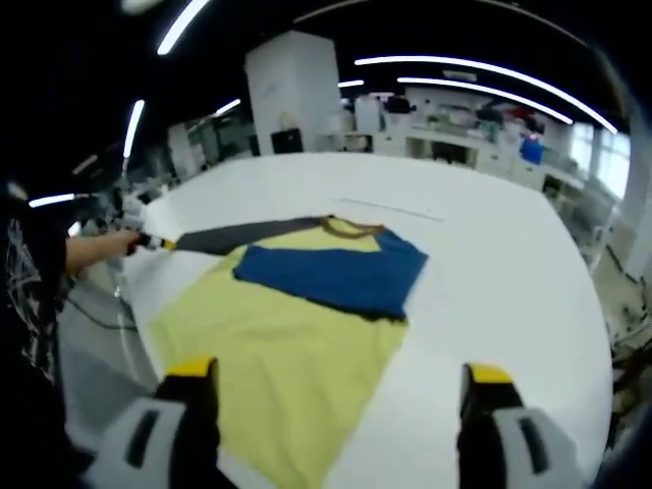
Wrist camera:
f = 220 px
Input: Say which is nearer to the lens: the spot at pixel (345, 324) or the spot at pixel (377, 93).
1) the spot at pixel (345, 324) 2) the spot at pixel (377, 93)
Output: 1
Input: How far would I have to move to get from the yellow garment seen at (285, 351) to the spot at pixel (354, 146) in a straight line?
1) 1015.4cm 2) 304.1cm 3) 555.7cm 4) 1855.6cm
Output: 2
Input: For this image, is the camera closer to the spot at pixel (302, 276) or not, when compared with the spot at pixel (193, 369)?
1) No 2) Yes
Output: 1
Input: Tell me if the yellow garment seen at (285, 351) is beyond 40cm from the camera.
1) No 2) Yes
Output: 1
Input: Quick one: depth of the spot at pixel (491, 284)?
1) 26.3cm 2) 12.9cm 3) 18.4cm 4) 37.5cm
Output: 1
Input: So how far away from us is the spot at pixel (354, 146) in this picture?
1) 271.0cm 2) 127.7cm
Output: 1
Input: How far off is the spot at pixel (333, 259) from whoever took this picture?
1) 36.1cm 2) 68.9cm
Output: 1
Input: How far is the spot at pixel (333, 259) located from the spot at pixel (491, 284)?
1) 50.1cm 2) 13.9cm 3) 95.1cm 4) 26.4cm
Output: 4
